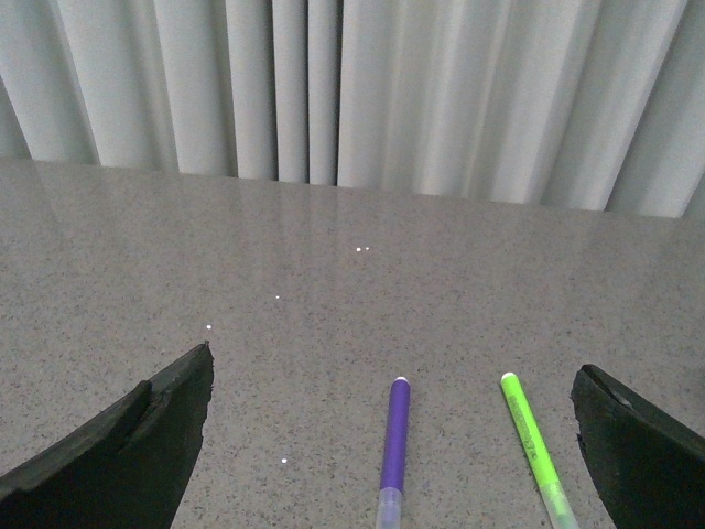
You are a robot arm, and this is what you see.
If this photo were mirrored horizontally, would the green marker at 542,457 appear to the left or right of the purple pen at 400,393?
left
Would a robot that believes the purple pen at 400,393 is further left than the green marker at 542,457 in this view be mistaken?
no
